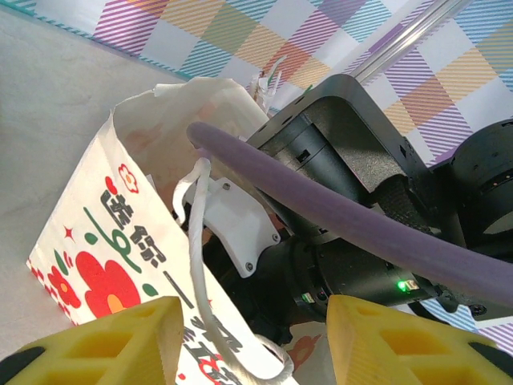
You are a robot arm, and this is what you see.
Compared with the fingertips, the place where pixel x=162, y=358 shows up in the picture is lower.
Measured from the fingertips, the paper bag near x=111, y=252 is 14.3 cm away.
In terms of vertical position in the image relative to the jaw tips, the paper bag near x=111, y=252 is further up.
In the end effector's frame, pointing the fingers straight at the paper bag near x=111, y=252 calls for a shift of 9.1 cm left and 5.0 cm down.
